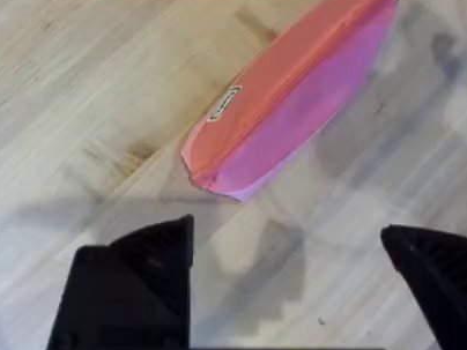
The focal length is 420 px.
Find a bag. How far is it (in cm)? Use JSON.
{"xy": [290, 97], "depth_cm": 30.8}
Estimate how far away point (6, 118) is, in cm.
35.9
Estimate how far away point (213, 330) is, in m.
0.376
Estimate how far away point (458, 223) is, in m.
0.427
